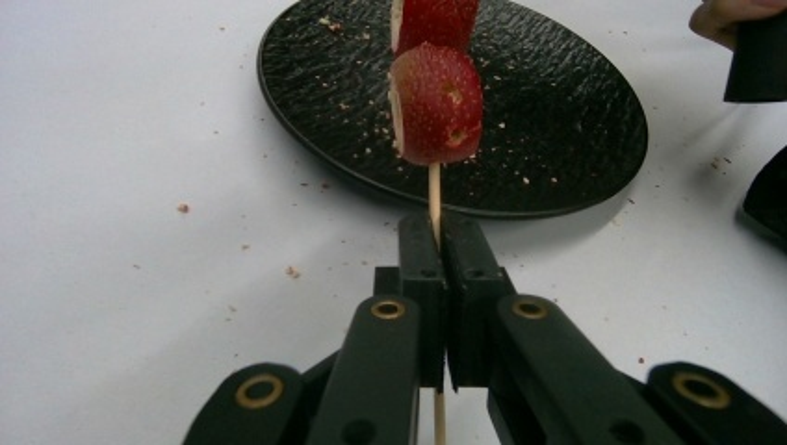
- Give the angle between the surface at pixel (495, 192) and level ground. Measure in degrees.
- 20°
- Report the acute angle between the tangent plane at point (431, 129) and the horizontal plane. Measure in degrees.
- 67°
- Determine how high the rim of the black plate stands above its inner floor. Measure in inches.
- 0.6 inches
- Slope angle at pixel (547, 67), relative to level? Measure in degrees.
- 14°
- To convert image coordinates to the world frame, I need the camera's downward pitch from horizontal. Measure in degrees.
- 52°
